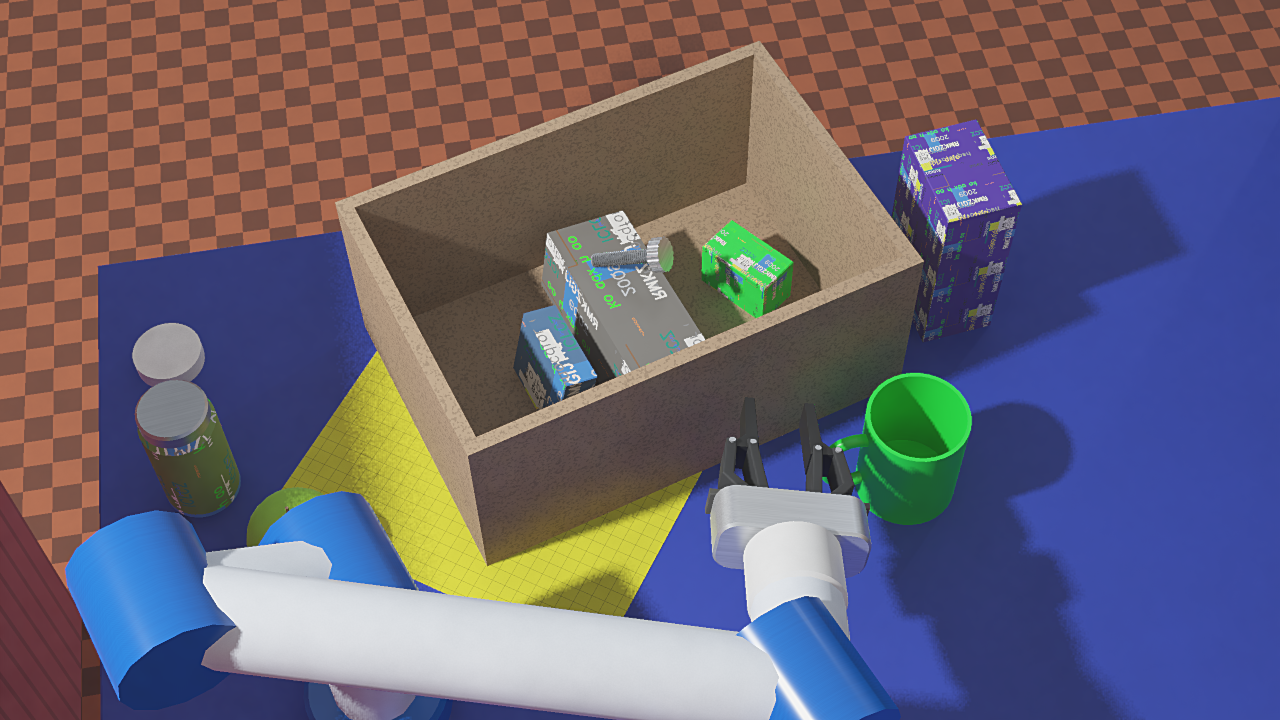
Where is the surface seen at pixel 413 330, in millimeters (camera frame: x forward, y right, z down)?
(1329, -169, -22)

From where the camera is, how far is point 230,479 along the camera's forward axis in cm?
142.0

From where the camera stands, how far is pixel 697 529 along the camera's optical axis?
1426mm

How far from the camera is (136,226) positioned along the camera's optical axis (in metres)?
2.434

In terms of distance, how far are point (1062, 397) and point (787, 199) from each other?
0.287 m

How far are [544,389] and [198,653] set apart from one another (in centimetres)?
45.8

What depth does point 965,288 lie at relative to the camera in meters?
1.473

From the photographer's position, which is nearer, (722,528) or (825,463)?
(722,528)

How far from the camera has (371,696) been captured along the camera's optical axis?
1259 mm

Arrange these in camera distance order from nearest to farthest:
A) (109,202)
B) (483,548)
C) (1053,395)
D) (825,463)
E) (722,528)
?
(722,528) → (825,463) → (483,548) → (1053,395) → (109,202)

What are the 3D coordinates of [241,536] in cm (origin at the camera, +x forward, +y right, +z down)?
(142.7, -31.9, 14.1)

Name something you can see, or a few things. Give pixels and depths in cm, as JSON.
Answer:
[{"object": "mug", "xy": [914, 431], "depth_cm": 145.3}]

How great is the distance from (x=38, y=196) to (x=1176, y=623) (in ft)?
5.616

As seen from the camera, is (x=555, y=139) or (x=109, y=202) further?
(x=109, y=202)

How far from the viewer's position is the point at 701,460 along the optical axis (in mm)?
1440

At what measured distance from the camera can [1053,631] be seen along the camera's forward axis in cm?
137.2

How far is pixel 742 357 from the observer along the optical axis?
4.406 feet

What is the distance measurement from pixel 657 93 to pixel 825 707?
1.913ft
